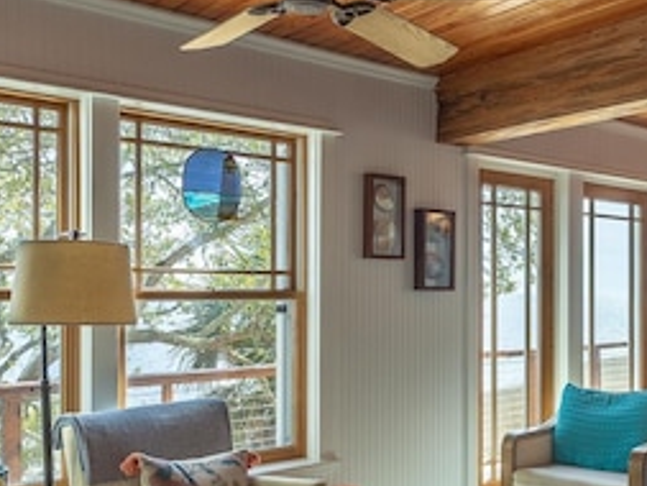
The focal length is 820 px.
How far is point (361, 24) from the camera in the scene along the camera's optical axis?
2277 millimetres

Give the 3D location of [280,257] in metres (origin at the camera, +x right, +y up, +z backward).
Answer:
(-0.19, -0.07, -3.83)

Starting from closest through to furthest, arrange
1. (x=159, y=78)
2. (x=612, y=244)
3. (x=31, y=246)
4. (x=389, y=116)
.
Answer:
(x=31, y=246) < (x=159, y=78) < (x=389, y=116) < (x=612, y=244)

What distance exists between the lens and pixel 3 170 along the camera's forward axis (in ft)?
10.5

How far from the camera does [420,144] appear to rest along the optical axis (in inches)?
166

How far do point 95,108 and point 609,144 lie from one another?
3.24 meters

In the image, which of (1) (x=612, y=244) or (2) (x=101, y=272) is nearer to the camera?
(2) (x=101, y=272)

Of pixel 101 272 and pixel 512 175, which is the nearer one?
pixel 101 272

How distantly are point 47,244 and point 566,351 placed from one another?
10.8 feet

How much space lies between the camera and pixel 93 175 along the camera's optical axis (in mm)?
3283

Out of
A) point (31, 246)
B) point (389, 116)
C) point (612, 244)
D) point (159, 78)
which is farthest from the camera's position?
point (612, 244)

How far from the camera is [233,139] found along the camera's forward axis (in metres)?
3.76

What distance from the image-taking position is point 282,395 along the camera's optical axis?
3.82 metres

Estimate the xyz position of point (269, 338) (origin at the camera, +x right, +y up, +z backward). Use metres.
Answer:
(-0.23, -0.45, -3.79)

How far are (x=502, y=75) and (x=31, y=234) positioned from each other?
2.20m

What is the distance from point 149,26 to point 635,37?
1965 mm

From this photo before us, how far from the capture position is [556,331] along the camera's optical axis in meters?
4.86

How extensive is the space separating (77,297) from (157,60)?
1193 mm

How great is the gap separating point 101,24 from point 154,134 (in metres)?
0.48

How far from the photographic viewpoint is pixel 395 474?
4.01 meters

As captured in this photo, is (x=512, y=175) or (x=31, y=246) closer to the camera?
(x=31, y=246)

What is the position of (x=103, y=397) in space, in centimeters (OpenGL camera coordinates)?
(-84, -61, -326)

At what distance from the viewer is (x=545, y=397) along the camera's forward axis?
4.81 m
